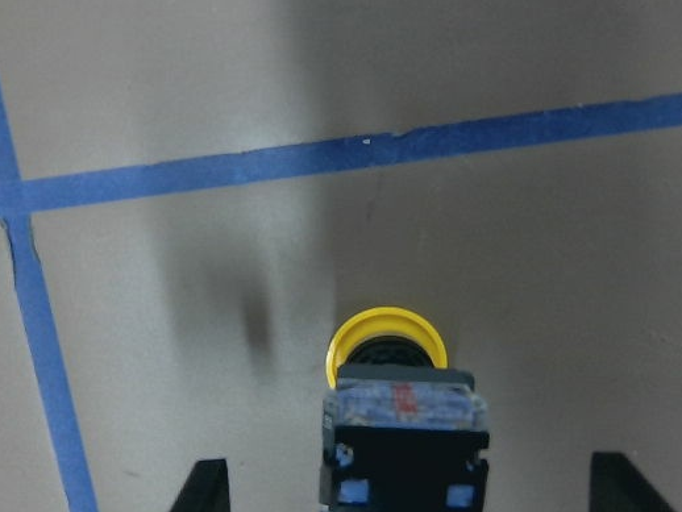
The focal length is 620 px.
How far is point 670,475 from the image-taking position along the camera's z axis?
0.703 ft

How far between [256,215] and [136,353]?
0.063 m

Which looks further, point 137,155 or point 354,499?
point 137,155

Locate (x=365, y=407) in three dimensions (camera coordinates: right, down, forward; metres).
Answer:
(0.006, 0.034, 0.139)

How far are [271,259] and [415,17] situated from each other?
0.088 metres

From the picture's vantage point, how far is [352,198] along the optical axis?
198 mm

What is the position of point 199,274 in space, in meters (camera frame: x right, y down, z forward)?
(-0.047, 0.006, 0.206)

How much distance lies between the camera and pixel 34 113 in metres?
0.197

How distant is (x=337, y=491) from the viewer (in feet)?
0.445

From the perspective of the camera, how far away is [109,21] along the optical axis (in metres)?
0.190

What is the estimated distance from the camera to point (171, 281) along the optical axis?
20.6 centimetres

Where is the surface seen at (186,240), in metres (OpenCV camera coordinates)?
(-0.050, -0.005, 0.204)

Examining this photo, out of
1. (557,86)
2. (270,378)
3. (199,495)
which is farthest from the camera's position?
(270,378)

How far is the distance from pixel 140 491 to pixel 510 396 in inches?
5.32

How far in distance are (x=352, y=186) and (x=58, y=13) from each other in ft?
0.340

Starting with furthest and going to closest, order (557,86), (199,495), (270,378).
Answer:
(270,378) > (557,86) > (199,495)

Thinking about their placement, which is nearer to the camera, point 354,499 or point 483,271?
point 354,499

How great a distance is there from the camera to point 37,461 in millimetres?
223

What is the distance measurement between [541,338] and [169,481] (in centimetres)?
14.0

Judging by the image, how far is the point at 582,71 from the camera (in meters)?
0.187

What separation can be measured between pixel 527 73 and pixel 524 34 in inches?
0.45

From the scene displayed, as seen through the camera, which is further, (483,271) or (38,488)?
(38,488)

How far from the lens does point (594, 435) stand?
0.695 feet
